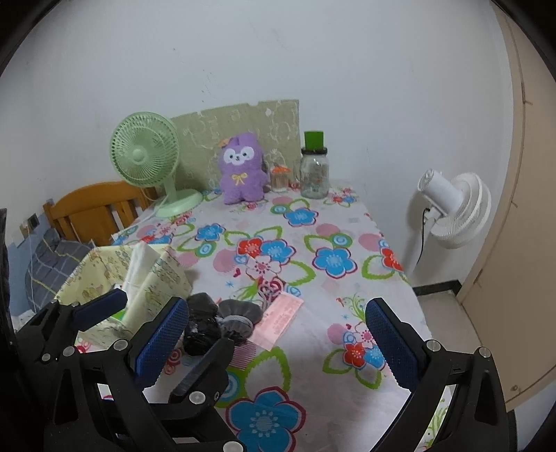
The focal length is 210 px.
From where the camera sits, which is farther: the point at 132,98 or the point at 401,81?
the point at 132,98

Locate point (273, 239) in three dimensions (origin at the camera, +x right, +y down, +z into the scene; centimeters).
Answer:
(-0.7, 0.2, 45.0)

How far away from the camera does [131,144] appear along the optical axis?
1.385ft

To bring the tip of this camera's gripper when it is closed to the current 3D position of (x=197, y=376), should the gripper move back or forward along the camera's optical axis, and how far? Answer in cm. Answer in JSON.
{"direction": "back", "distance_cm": 5.3}

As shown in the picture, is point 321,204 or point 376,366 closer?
point 376,366

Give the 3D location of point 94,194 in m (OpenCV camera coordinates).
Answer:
(-0.832, -0.198, 0.699)

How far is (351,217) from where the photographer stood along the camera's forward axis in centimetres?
50.4

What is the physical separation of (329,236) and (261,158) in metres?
0.333

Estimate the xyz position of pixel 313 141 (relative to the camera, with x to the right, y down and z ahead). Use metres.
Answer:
(0.099, -0.255, 0.517)

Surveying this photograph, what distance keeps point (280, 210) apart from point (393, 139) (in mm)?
483

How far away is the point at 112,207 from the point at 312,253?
2.992 ft

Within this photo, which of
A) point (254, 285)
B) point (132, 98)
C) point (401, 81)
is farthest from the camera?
point (132, 98)

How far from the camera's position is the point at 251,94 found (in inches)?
21.88

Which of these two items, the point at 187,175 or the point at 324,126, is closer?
the point at 324,126

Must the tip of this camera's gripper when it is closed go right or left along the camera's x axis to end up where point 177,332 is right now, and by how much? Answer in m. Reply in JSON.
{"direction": "left", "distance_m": 0.052}

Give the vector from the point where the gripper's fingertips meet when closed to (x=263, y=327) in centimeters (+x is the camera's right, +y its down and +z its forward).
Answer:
(-1.8, 8.3, 14.3)

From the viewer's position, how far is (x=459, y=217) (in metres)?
0.492

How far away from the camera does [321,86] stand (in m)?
0.533

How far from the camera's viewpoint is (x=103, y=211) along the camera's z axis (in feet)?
2.477

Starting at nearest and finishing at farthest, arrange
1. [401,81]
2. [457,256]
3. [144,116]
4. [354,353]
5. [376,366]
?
1. [376,366]
2. [354,353]
3. [144,116]
4. [401,81]
5. [457,256]

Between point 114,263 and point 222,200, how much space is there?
40.0cm

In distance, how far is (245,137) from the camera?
614 millimetres

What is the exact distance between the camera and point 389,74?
0.475 m

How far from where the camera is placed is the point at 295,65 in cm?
49.5

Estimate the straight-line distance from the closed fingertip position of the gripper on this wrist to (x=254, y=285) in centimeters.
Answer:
22.3

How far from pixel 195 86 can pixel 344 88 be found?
0.478 m

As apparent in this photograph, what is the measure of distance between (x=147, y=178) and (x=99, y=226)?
0.624 meters
